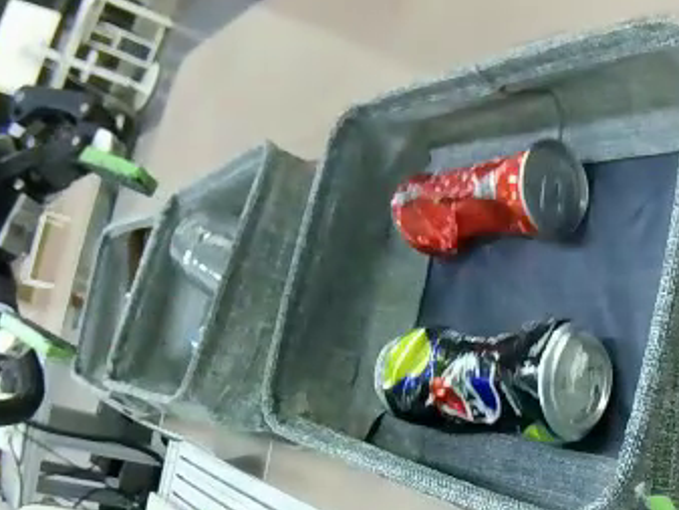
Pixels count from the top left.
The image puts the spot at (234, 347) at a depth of 52.5 cm.
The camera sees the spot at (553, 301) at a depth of 39.3 cm.
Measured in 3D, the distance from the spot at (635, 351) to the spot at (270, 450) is 36.6 cm.
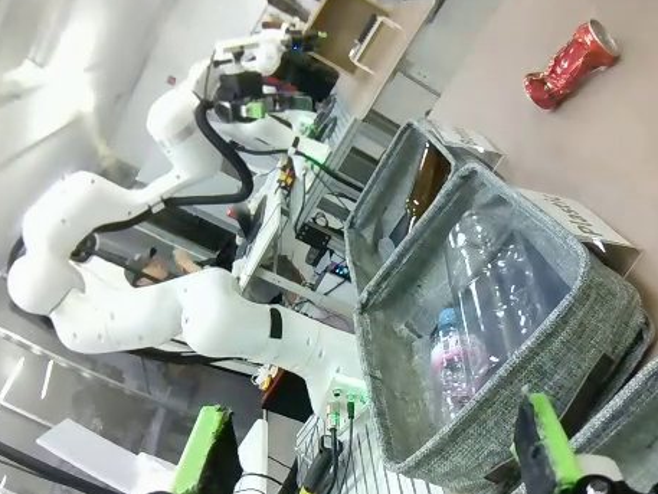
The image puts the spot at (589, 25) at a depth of 49.4 cm.
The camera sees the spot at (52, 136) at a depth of 377.2 cm.
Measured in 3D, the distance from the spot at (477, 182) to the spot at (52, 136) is 409.5 cm.
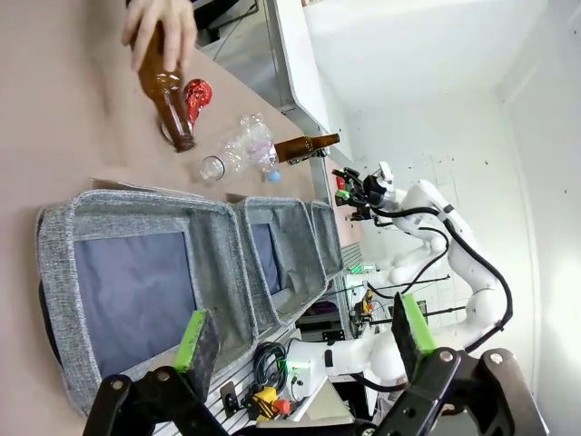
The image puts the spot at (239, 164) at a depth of 69.6 cm.
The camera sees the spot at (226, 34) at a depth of 220.4 cm.
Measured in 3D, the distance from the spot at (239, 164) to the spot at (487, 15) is 227.5 cm.
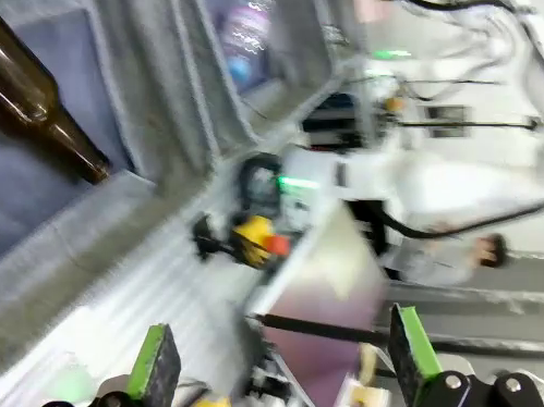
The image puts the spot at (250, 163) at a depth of 82.7 cm.
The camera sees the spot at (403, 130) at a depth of 237.3 cm.
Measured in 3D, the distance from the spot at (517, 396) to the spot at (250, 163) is 76.5 cm.
